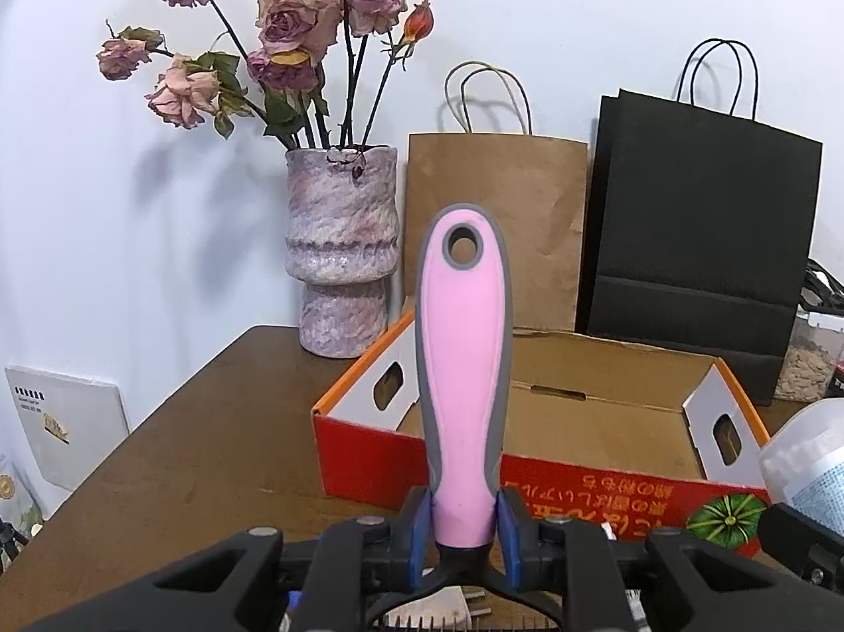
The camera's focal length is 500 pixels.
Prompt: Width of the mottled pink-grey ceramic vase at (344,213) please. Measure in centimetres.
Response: 12.0

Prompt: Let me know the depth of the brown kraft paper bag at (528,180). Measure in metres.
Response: 0.498

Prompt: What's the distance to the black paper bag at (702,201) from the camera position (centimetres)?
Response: 44.4

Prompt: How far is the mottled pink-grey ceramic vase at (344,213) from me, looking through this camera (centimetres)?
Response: 47.0

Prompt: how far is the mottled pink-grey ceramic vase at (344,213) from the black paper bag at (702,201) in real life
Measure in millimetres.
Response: 366

